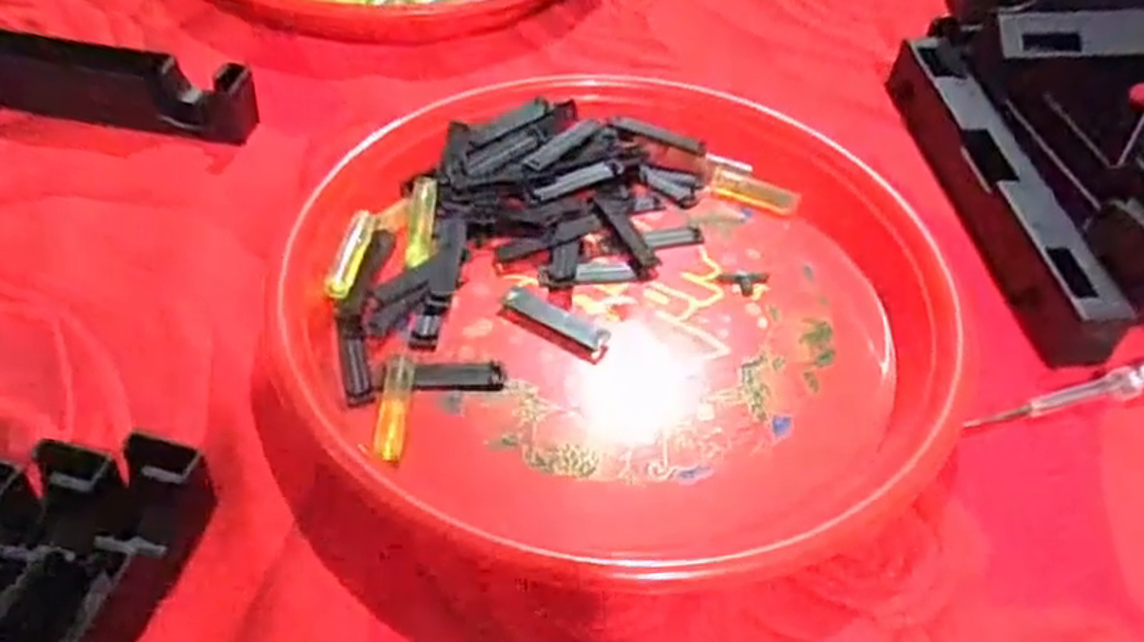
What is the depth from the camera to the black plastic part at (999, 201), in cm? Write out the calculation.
Edges: (896, 56), (1107, 361)
Real span across the line of sight: about 16.7 cm
Span in pixels = sqrt((1107 - 896)^2 + (361 - 56)^2) = 371 px
Focal length: about 940 px
Distance from the camera = focal length * real span / span in pixels = 940 * 16.7 / 371 = 42.3 cm
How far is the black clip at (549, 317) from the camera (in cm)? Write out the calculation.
Edges: (507, 292), (606, 346)
Real span across the line of sight: about 4.4 cm
Span in pixels = sqrt((606 - 507)^2 + (346 - 292)^2) = 113 px
Distance from the camera = focal length * real span / span in pixels = 940 * 4.4 / 113 = 36.6 cm
